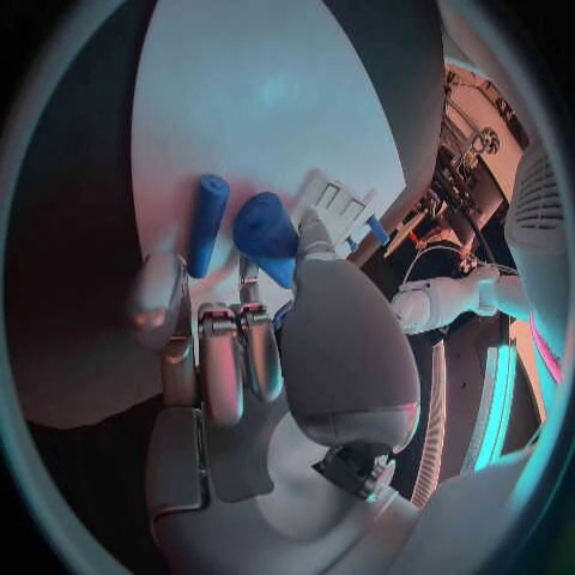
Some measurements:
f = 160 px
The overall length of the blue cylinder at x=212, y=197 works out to 5.3 centimeters.
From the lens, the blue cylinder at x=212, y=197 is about 6.4 centimeters away.
